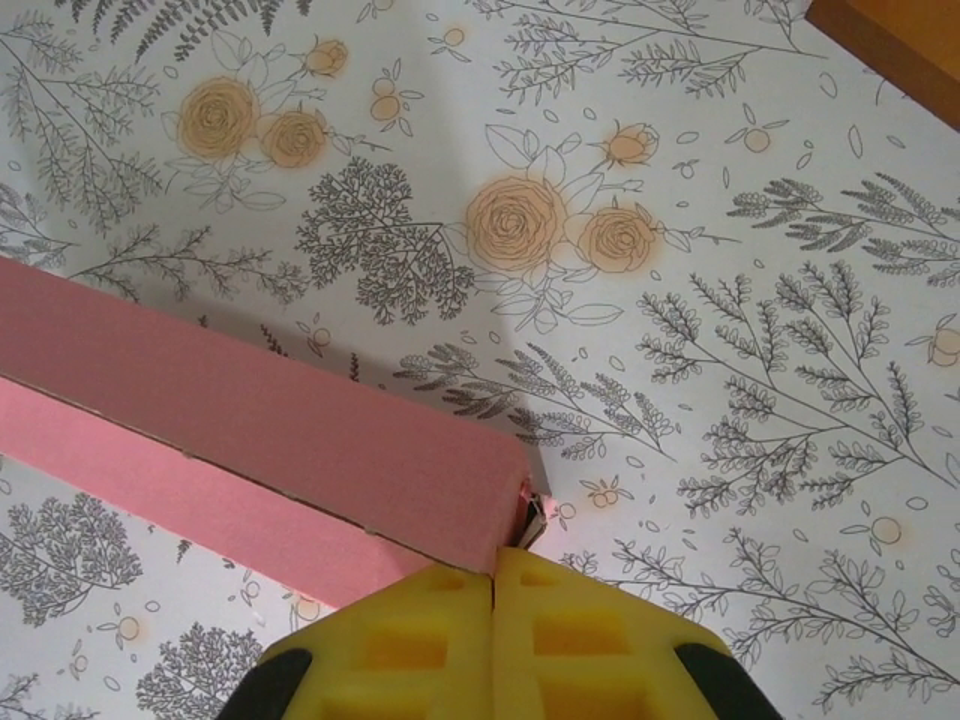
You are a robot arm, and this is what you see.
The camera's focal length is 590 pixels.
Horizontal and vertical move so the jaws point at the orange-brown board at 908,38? 5.8 inches to the right / 3.5 inches up
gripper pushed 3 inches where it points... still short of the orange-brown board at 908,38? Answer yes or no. Yes
